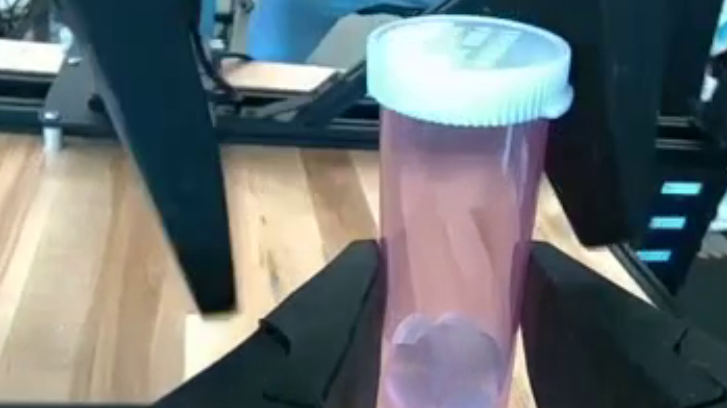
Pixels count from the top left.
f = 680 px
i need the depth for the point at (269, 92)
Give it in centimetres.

About 60.2 cm.

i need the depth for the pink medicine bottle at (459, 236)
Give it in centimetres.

About 9.4 cm.

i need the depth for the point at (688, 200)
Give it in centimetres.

About 68.9 cm.

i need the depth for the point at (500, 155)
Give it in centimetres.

About 8.7 cm.

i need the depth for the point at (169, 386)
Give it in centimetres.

About 34.9 cm.

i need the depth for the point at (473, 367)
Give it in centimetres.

About 10.4 cm.

